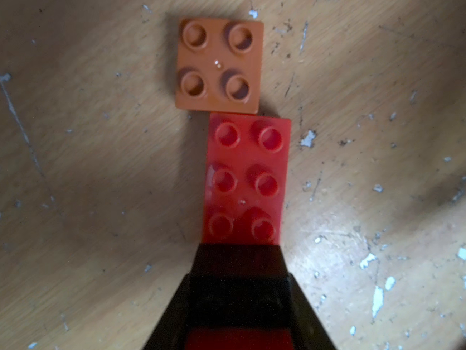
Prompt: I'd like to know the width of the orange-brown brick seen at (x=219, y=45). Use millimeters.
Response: About 29 millimeters

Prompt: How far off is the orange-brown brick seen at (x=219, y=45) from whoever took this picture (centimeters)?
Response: About 8 centimeters

